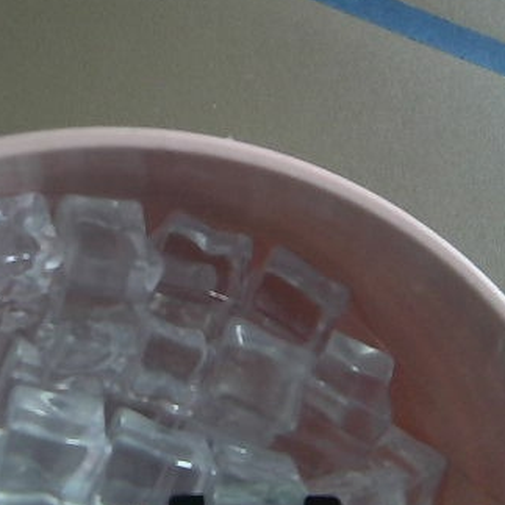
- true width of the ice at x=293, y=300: 1.0 in
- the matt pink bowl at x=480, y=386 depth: 6.2 in
